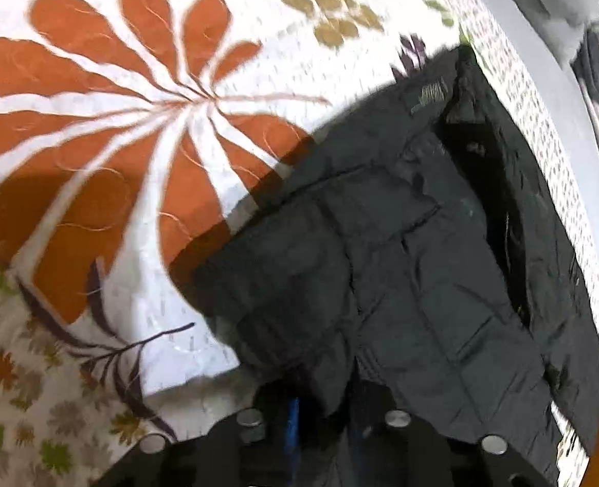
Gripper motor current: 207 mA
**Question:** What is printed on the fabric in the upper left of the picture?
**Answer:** It is a large orange flower with white gaps between its petals.

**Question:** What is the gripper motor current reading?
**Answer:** 207 mA

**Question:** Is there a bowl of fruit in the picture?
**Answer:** No, there is no bowl of fruit in view.

**Question:** is the camera less than 6 cm away from the flower-print bedspread at (89, 125)
Answer yes or no.
**Answer:** No

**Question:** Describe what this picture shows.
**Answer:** A crumpled black garment lies on a white fabric printed with orange flowers and leaves, with part of a dark gripper visible at the bottom.

**Question:** For this image, determine the depth of the surface at (495, 387).
**Answer:** 15.3 cm

**Question:** For this image, determine the depth of the surface at (237, 287).
**Answer:** 9.0 cm

**Question:** Please tell me whether the surface at (249, 34) or the surface at (204, 304) is farther from the camera.
**Answer:** The surface at (249, 34)

